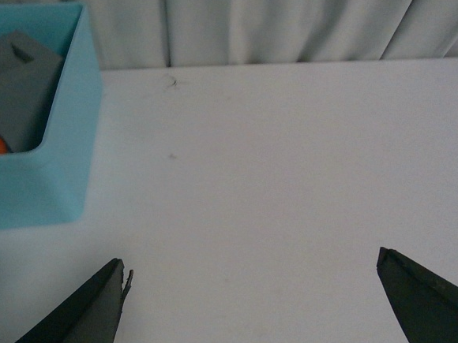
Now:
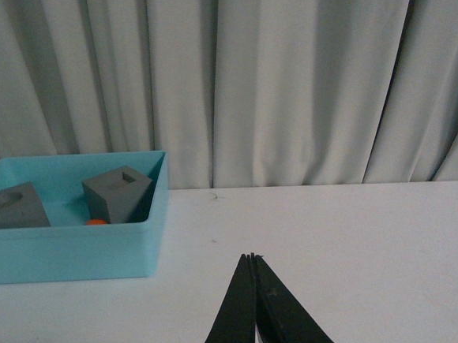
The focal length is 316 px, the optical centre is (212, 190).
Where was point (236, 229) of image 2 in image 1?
[205, 135]
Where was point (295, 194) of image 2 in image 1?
[288, 76]
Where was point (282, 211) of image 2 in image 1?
[270, 105]
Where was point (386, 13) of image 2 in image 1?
out of view
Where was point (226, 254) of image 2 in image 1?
[190, 177]
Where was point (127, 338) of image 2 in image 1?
hidden
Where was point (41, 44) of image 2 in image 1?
out of view
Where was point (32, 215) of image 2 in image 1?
out of view
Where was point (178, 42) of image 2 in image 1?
out of view
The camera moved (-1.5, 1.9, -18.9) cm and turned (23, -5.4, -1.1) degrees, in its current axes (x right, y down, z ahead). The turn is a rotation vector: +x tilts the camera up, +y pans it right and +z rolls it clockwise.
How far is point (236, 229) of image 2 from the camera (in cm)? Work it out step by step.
Match in image 1: (205, 135)
Lens distortion: small
Without the rotation = (205, 135) rotated by (-23, 5.4, 1.1) degrees = (235, 264)
Disparity in y = 264 - 229 = 35 px
Pixels from centre = 264 - 190 = 74 px
Depth = (focal length * move down - pixels from centre * move ahead) / disparity = (316 * 1.9 - 74 * (-18.9)) / 35 = (600.4 - (-1398.6)) / 35 = 1999 / 35 = 57.1 cm
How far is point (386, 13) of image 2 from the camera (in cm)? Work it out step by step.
Match in image 1: out of view, so can't triangulate
Depth by eye ≈ 50.4 cm
